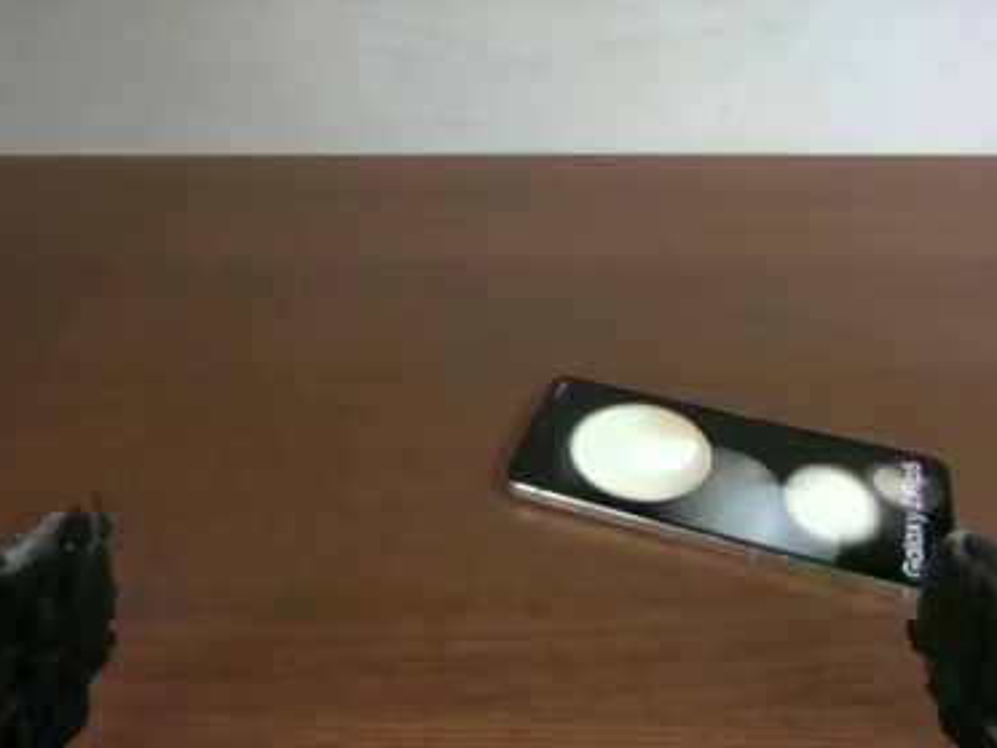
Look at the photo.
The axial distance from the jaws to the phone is 19.1 centimetres.
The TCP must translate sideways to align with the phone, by 8.8 centimetres right.
